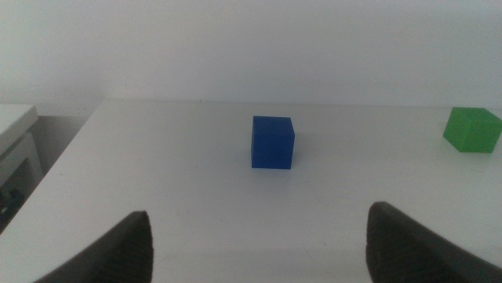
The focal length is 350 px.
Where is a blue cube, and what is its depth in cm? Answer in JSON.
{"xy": [272, 140], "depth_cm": 43.8}
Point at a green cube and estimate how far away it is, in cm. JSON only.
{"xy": [473, 130], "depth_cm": 50.3}
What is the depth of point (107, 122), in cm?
57.1
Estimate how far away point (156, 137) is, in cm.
52.7
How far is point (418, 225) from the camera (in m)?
0.097
